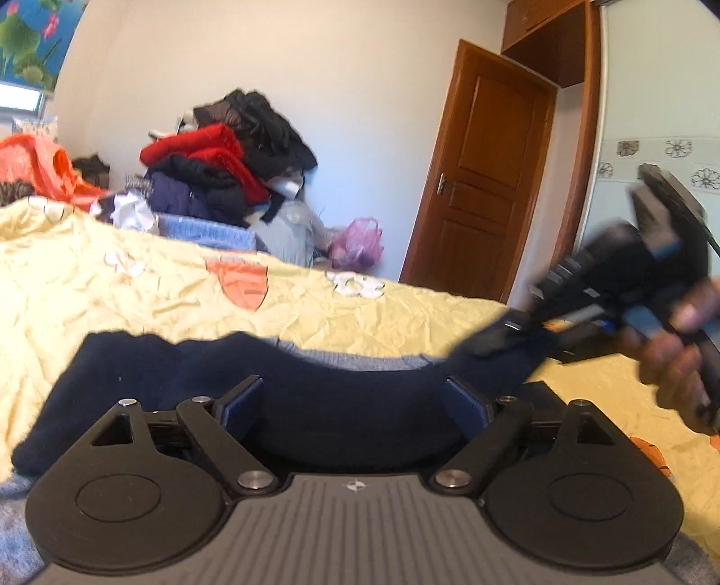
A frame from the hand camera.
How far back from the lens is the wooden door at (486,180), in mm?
It's about 2178 millimeters away.

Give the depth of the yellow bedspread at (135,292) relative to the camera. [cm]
30.5 centimeters from the camera.

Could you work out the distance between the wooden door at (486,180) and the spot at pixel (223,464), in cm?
Just about 249.5 centimeters.

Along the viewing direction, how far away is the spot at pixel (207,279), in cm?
Its depth is about 39.3 centimeters.

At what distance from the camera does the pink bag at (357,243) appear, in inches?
I'd say 76.7 inches.

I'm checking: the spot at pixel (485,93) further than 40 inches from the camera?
yes

